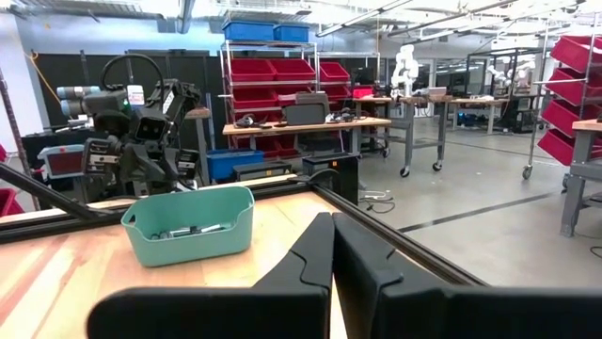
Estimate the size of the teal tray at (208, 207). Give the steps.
Real span: about 18.5 cm
Edge pixels: (128, 235), (252, 214)
Span in pixels = sqrt((252 - 128)^2 + (235 - 214)^2) = 126 px
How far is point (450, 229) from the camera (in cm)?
239.4
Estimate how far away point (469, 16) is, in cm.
516.3
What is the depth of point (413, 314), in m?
0.046
